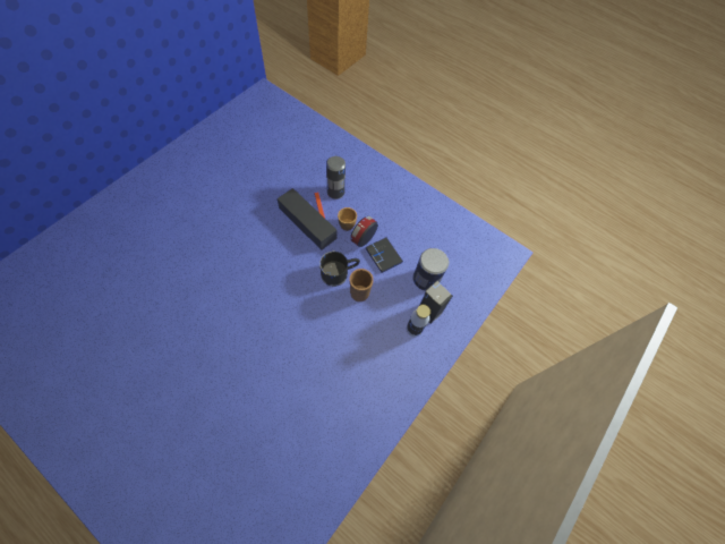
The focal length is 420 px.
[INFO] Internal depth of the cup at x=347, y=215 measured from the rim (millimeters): 45
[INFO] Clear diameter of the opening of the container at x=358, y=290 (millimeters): 51
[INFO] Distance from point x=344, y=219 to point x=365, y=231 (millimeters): 128
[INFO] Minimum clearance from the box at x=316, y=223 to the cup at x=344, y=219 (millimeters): 26
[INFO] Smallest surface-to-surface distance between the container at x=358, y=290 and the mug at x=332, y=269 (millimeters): 23
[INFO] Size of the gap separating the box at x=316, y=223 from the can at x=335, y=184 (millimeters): 78
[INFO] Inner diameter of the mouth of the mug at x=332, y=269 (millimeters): 70
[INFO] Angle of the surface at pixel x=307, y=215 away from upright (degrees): 90
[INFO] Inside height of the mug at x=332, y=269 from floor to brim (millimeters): 61
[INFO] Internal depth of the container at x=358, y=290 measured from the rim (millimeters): 83
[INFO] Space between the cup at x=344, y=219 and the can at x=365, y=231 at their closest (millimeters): 22
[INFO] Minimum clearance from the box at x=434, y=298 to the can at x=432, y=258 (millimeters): 27
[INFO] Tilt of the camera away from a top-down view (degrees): 27
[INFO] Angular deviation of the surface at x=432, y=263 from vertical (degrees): 89
